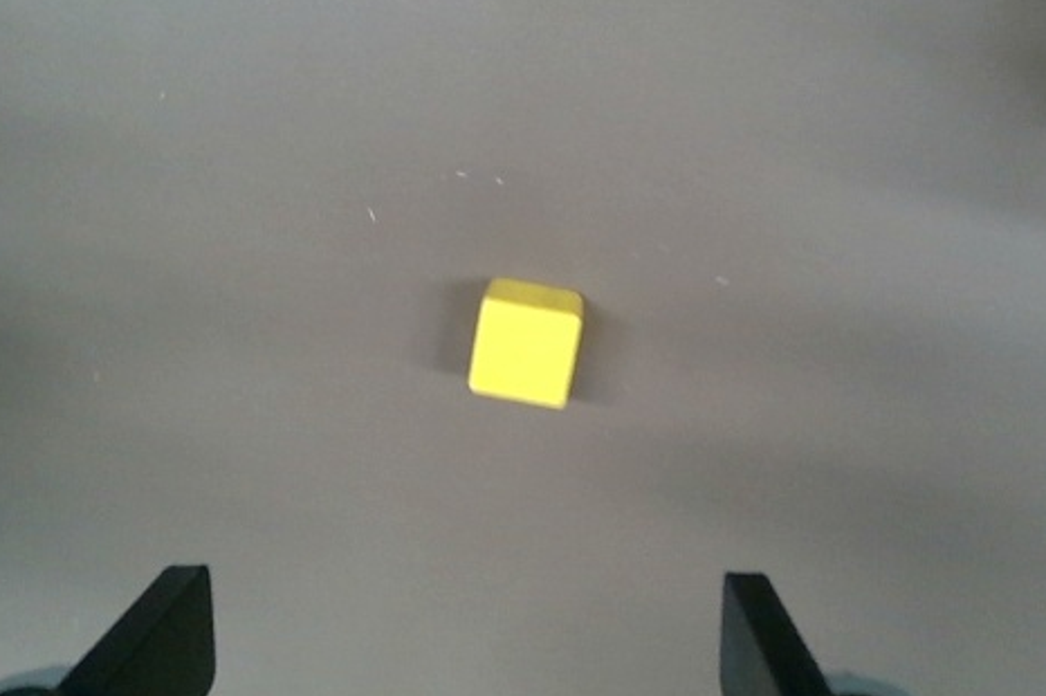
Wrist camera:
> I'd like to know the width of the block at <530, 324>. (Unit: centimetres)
5.1 centimetres
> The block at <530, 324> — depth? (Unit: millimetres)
436 millimetres
